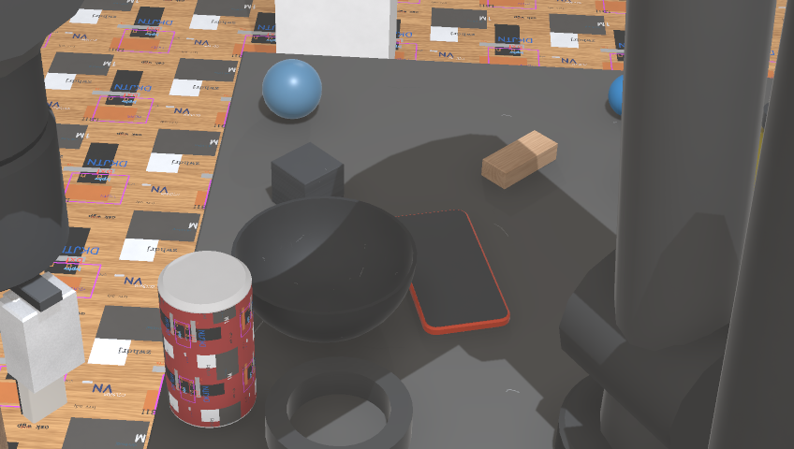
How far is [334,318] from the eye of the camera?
1.100m

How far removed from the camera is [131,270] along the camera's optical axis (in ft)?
8.536

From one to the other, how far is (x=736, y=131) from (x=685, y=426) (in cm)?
22.0

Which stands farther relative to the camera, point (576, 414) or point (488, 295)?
point (488, 295)

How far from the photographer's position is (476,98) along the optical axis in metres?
1.442

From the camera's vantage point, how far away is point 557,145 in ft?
4.448

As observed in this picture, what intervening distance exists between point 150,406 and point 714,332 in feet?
5.049

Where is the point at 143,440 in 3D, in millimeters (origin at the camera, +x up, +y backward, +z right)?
(-336, -2286, -394)

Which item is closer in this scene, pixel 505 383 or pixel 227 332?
pixel 227 332

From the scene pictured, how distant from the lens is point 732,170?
853mm

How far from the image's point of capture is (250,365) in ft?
3.515

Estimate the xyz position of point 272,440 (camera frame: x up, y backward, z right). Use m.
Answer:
(-0.155, -1.055, -0.089)

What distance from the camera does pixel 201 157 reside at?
2874mm

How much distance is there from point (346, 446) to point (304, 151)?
0.333 meters

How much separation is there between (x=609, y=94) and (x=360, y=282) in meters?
0.354

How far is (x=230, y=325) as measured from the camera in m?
1.028

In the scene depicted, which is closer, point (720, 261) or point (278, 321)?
point (720, 261)
